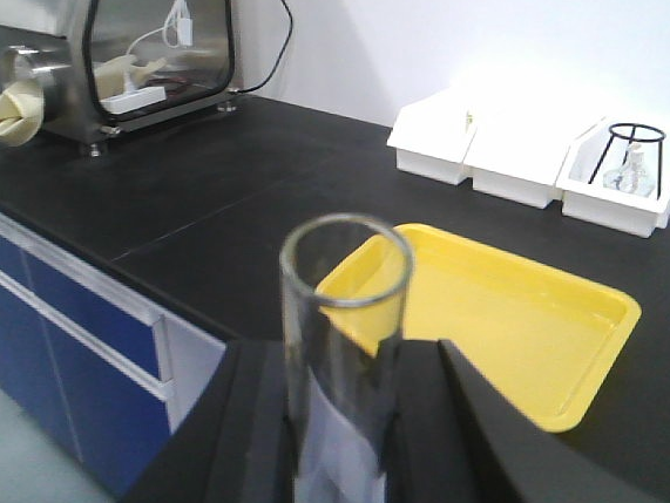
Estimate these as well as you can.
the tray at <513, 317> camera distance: 697 mm.
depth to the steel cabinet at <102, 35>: 1128 mm.
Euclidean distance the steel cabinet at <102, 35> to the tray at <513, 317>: 939 mm.
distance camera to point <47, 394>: 1318 mm.
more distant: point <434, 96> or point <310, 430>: Point <434, 96>.
